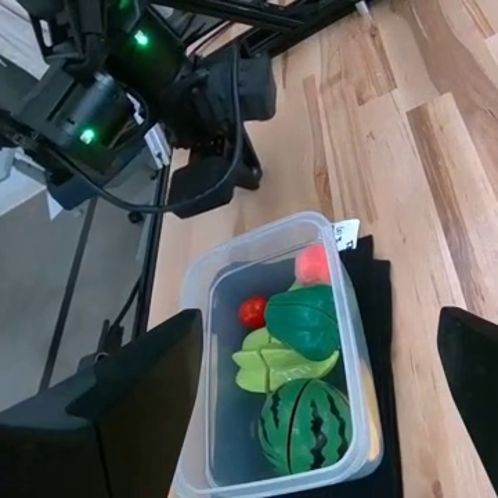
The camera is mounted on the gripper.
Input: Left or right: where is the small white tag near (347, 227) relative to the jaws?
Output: right
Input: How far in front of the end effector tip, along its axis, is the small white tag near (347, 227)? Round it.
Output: 28 cm
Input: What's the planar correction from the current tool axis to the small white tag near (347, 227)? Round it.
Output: right: 4 cm, then down: 6 cm
